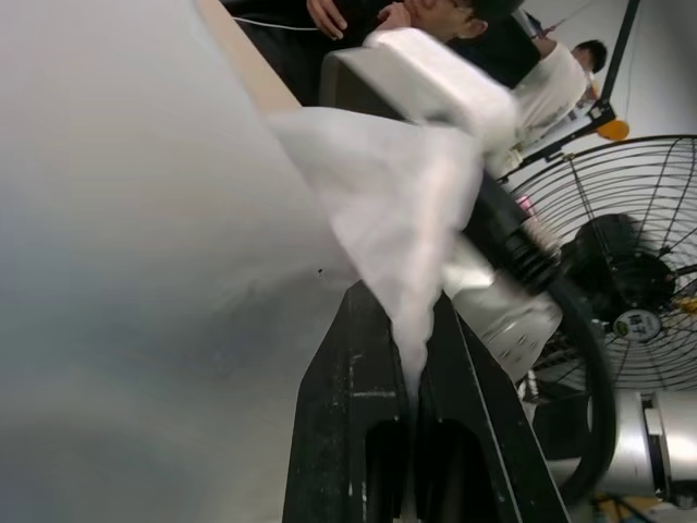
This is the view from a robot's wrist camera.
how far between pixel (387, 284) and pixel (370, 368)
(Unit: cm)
1.5 cm
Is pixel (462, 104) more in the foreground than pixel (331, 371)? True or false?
false
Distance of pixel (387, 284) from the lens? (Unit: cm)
7.1 cm
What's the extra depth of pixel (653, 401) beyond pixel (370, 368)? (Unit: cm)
20.3 cm
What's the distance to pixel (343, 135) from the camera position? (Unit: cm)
8.8 cm
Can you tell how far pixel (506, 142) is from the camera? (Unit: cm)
10.1 cm
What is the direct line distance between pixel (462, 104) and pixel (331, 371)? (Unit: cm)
7.1 cm
